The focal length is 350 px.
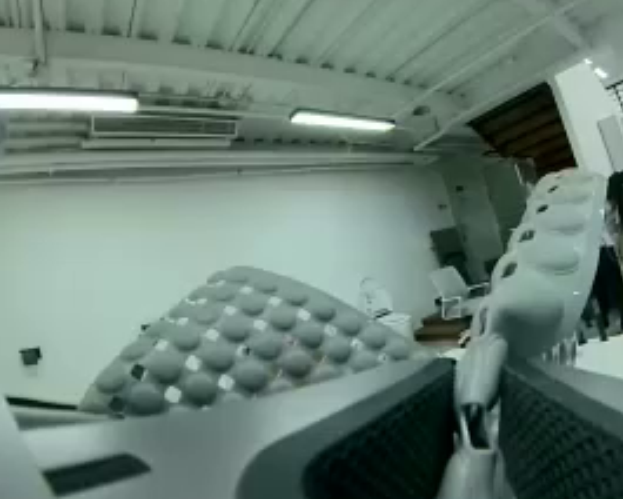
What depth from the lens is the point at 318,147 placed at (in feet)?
14.27

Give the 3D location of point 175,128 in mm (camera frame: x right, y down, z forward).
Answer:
(-1204, -963, 3107)

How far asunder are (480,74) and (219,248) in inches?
130.64

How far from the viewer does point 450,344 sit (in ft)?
12.72

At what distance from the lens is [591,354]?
1.05 meters

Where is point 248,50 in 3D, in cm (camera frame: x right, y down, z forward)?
(-56.4, -142.1, 255.1)

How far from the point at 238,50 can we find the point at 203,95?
70.2 centimetres

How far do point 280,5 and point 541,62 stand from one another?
101.05 inches

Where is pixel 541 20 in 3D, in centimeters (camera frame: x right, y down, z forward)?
(160.5, -177.2, 192.5)

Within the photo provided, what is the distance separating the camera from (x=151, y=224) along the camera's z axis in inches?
143.30

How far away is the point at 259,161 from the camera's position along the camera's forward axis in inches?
148.66

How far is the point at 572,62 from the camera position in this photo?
8.179 feet

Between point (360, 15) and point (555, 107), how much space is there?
2.82 meters

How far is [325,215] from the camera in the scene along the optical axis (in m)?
4.47

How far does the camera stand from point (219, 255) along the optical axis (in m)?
3.88

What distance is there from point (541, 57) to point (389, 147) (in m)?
2.42

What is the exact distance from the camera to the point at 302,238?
429.0 centimetres

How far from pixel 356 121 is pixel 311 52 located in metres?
0.81
